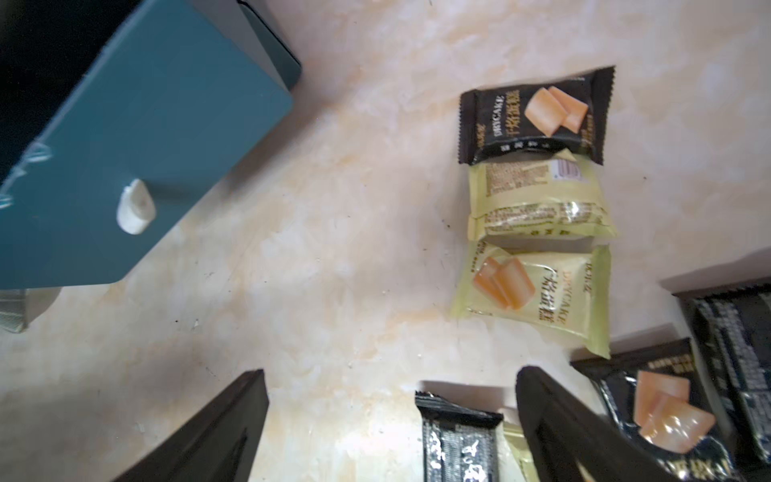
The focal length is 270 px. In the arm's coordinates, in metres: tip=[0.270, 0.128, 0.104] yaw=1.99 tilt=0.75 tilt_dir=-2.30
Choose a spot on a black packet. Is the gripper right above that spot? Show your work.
Black packet: pixel (458, 442)
Going straight down, the gripper lands at: (440, 347)
Offset right in the image ≈ 0.012 m
Offset up in the image ≈ -0.048 m
Image right, in the arm's axes = (cos(yaw), sin(yaw)) = (cos(1.99), sin(1.99)) = (-0.407, 0.913)
Image up, in the arm's axes = (-sin(yaw), cos(yaw)) = (-0.913, -0.407)
Move = offset right × image right + offset up × image up = 0.012 × (-0.407, 0.913) + (-0.048) × (-0.913, -0.407) = (0.039, 0.030) m
New position = tip + move = (0.270, 0.128) + (0.039, 0.030) = (0.309, 0.158) m
Length of the move = √(0.039² + 0.030²) = 0.049 m
Lined up (within 0.02 m)? 0.049 ≥ 0.02, so no
